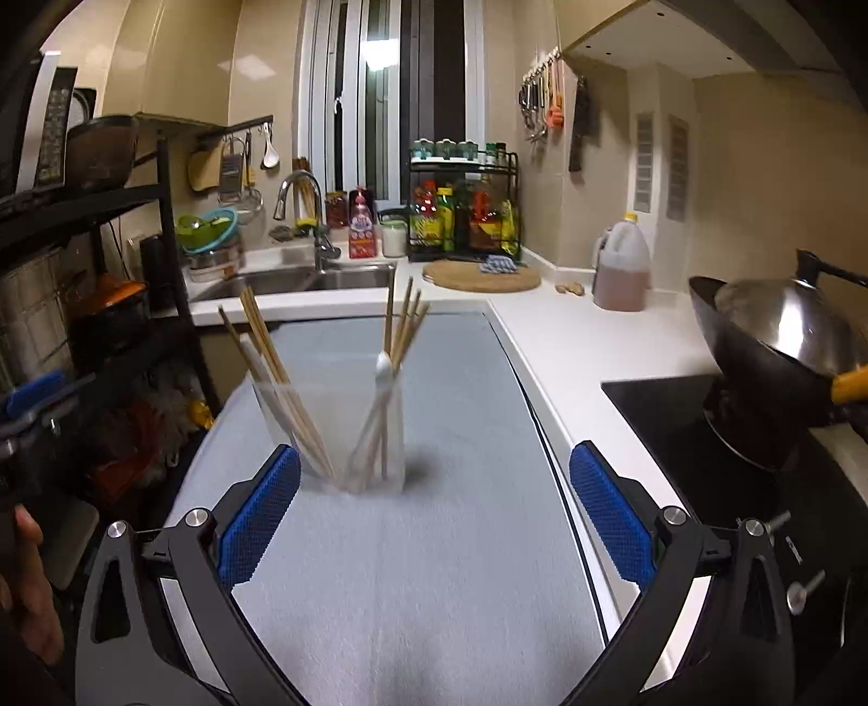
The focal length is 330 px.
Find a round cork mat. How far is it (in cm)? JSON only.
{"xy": [480, 278], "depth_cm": 88.3}
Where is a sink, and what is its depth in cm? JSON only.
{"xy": [304, 279], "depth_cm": 106.9}
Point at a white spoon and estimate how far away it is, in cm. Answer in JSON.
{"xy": [382, 370], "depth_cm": 27.9}
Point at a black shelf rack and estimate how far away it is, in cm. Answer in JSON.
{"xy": [166, 217], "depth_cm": 58.0}
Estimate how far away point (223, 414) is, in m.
0.469
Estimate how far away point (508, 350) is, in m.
0.600
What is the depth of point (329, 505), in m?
0.332
